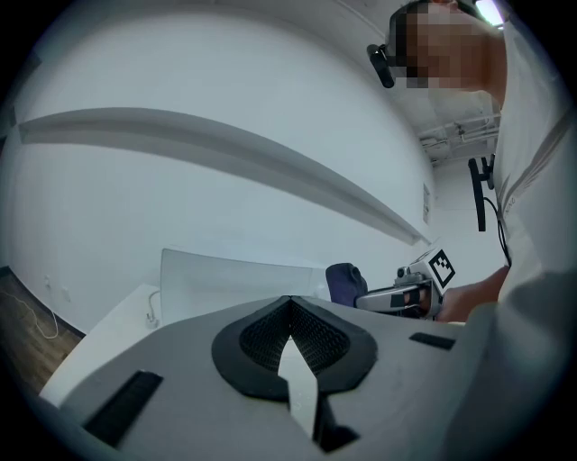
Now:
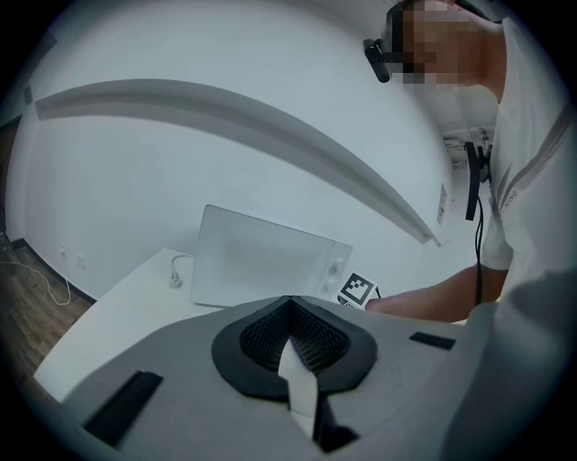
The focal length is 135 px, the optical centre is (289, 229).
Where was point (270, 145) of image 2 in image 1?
[243, 167]
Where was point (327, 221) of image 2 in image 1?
[310, 239]
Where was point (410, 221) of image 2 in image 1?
[397, 225]
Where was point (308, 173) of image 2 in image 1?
[285, 192]
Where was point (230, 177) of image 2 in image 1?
[203, 205]
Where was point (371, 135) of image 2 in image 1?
[346, 146]
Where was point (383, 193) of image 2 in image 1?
[365, 202]
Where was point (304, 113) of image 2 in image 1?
[273, 132]
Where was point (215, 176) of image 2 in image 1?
[188, 205]
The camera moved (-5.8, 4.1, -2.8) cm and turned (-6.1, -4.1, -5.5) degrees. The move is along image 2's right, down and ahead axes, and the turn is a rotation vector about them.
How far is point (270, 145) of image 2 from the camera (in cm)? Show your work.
Match in image 1: (243, 167)
Lens distortion: too large to triangulate
Depth: about 65.6 cm
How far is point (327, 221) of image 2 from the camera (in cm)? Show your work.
Match in image 1: (310, 239)
Lens distortion: small
Without the rotation = (310, 239) rotated by (6.1, 4.1, 5.5) degrees = (320, 227)
Shift in x = 320 - 327 = -7 px, too small to triangulate
Depth: about 85.4 cm
